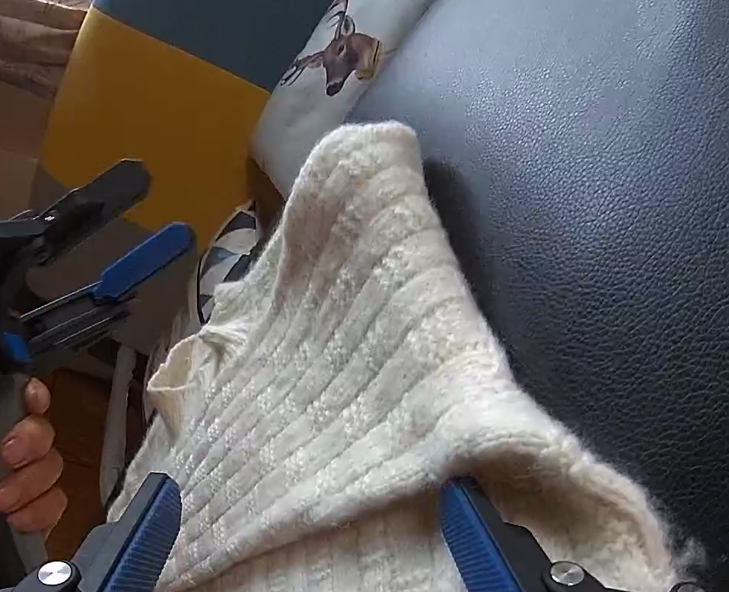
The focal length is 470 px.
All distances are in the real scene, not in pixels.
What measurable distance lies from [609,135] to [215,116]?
785 mm

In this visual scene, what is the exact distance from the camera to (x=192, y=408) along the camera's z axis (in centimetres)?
32.7

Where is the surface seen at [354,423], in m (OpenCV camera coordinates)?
(-0.003, 0.045, 0.163)

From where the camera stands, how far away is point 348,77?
0.562m

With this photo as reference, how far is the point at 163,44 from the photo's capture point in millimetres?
690

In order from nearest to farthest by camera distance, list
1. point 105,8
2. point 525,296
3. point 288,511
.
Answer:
point 525,296, point 288,511, point 105,8

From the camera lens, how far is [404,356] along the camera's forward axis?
0.151 metres

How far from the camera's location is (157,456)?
14.54 inches

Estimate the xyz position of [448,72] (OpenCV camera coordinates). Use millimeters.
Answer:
(46, -116, 220)

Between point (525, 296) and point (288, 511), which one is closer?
point (525, 296)

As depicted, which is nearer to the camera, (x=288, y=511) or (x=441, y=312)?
(x=441, y=312)

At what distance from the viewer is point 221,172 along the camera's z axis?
843 mm

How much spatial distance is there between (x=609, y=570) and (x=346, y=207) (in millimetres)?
152

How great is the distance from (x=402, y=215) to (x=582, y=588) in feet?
0.438

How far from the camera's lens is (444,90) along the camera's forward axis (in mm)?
218

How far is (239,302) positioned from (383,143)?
0.546 feet

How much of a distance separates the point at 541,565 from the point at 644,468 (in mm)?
38

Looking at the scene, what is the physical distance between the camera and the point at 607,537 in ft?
0.274

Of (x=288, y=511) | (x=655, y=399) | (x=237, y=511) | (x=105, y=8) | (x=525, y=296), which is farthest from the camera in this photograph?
(x=105, y=8)

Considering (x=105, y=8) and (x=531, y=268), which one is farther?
(x=105, y=8)

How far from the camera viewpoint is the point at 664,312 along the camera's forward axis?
10.1cm

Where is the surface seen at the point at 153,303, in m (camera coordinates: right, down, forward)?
(-0.487, 0.010, 1.006)

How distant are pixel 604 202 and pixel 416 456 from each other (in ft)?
0.310
